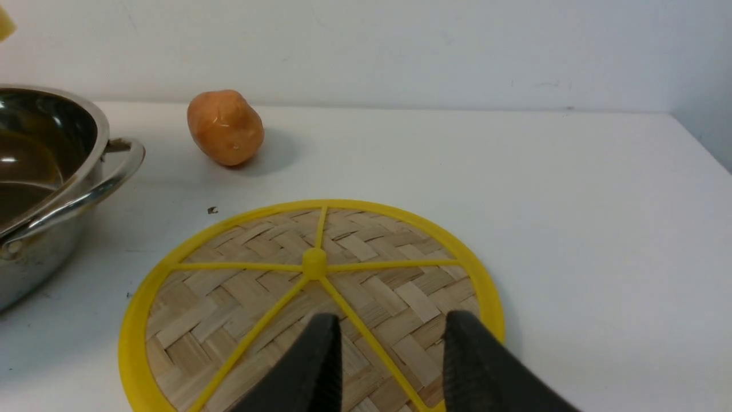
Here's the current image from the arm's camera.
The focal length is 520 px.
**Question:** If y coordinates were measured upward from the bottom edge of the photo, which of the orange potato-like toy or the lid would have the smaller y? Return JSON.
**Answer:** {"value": "the lid"}

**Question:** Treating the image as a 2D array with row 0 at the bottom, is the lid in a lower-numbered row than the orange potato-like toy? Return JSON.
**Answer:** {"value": "yes"}

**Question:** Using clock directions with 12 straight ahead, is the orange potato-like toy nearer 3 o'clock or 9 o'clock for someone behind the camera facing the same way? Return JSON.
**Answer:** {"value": "9 o'clock"}

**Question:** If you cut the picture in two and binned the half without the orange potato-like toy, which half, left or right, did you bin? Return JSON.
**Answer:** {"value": "right"}

